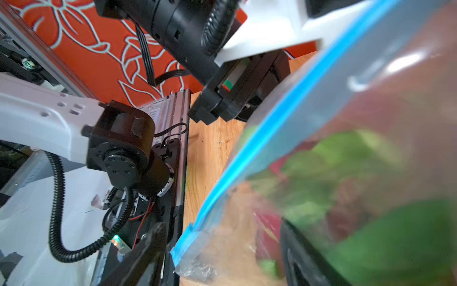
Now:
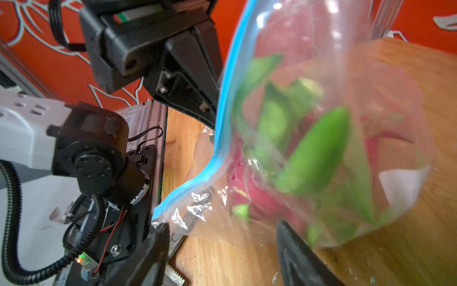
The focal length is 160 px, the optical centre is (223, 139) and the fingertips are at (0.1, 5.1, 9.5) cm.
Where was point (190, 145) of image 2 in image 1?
[212, 140]
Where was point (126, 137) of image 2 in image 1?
[152, 135]
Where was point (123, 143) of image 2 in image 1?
[148, 142]
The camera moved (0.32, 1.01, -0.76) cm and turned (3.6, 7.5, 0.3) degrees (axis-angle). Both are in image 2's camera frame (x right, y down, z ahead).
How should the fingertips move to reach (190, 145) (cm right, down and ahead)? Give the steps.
Match in image 1: (212, 140)
Lens distortion: small
With the camera's turn undone = (212, 140) rotated by (-3.6, -7.5, -0.3) degrees = (191, 150)
Parallax in y = 150 - 145 = 5 px, too small to triangulate
Estimated depth ≈ 34.4 cm
Right of the camera = (x - centre x) * depth / focal length = (190 - 223) * 34.4 / 160 = -7.1 cm
Down from the camera = (y - centre y) * depth / focal length = (145 - 139) * 34.4 / 160 = 1.3 cm
From the fingertips = (right, down, depth) - fingertips = (-7.1, 1.3, 34.4) - (0.1, 5.1, 9.5) = (-7.2, -3.8, 24.9) cm
Between the fingers? no
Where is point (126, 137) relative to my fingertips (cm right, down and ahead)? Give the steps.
Match in image 1: (152, 135)
Lens distortion: small
With the camera's turn undone = (152, 135) rotated by (-3.6, -7.5, -0.3) degrees = (125, 146)
Parallax in y = 146 - 137 = 9 px, too small to triangulate
Estimated depth ≈ 23.0 cm
Right of the camera = (x - centre x) * depth / focal length = (126 - 223) * 23.0 / 160 = -13.9 cm
Down from the camera = (y - centre y) * depth / focal length = (137 - 139) * 23.0 / 160 = -0.3 cm
From the fingertips = (right, down, depth) - fingertips = (-13.9, -0.3, 23.0) - (0.1, 5.1, 9.5) = (-14.0, -5.4, 13.5) cm
Between the fingers? no
